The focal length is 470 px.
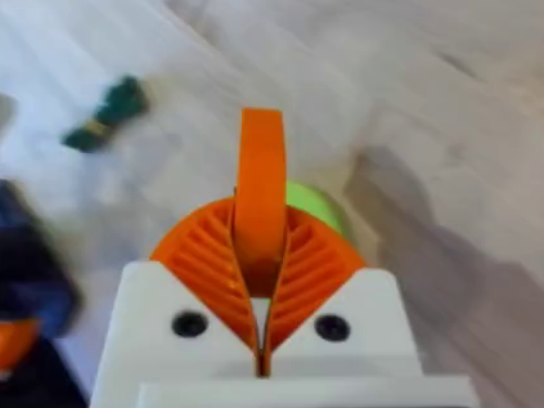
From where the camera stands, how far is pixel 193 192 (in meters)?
0.41

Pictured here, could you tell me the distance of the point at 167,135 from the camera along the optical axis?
0.43 meters

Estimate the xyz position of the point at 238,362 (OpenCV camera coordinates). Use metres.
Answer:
(-0.007, 0.035, 0.103)

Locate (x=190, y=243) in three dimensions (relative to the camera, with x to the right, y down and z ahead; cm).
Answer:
(-2.5, 1.2, 14.4)

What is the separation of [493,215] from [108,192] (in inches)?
13.75

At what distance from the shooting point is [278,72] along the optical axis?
36.9 cm

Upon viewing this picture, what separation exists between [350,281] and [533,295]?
0.627ft

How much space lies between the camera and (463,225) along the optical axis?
0.961ft

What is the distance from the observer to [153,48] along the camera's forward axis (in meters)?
0.44

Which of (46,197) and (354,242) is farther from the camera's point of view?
(46,197)

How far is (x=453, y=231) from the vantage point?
0.30 metres

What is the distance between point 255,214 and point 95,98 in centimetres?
39.3

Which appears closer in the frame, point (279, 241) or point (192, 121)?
point (279, 241)

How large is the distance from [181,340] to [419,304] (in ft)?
0.75

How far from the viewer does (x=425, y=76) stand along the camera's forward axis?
310 millimetres

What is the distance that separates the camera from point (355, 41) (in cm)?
33.6

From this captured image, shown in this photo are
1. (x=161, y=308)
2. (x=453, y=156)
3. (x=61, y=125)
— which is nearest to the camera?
(x=161, y=308)

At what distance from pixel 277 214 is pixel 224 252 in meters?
0.02

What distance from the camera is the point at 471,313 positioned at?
0.946ft

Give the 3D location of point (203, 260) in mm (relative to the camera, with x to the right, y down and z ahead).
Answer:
(-20, 17, 139)

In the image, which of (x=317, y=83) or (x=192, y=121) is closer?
(x=317, y=83)

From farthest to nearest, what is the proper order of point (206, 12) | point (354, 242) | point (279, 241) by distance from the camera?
point (206, 12), point (354, 242), point (279, 241)

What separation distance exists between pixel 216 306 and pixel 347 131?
0.24m
